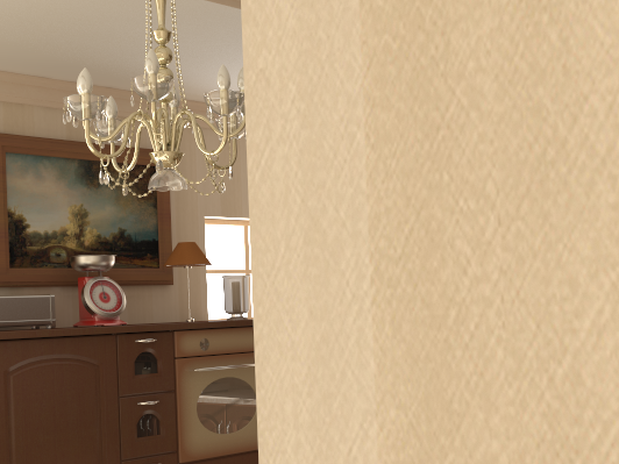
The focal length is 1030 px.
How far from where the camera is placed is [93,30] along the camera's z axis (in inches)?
162

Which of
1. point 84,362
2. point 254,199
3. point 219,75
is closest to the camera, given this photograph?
point 254,199

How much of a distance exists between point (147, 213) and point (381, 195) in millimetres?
5008

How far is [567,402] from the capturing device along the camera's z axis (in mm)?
251

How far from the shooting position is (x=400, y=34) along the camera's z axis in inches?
11.5

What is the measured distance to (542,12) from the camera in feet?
0.85

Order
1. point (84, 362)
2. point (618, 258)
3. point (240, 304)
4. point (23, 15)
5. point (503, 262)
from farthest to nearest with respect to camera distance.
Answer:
point (240, 304) → point (84, 362) → point (23, 15) → point (503, 262) → point (618, 258)

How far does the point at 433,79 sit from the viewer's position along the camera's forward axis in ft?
0.93

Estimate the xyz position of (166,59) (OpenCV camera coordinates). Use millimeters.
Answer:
(-362, -438, 2693)

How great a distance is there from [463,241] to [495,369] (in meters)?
0.04

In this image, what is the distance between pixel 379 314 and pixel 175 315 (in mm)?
5100

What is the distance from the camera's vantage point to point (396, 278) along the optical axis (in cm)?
29

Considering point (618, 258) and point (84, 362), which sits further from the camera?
point (84, 362)

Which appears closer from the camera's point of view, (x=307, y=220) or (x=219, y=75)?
(x=307, y=220)

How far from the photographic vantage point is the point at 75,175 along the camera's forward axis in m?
4.96

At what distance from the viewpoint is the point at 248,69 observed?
34 centimetres

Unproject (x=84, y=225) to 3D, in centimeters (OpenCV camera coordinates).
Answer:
(-106, -3, 497)

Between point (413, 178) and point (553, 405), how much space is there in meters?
0.07

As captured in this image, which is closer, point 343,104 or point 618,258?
point 618,258

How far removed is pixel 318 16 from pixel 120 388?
170 inches

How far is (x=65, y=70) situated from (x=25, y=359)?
135 centimetres

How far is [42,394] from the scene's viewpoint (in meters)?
4.22

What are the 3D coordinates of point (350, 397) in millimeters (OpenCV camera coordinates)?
(12, 49, 302)
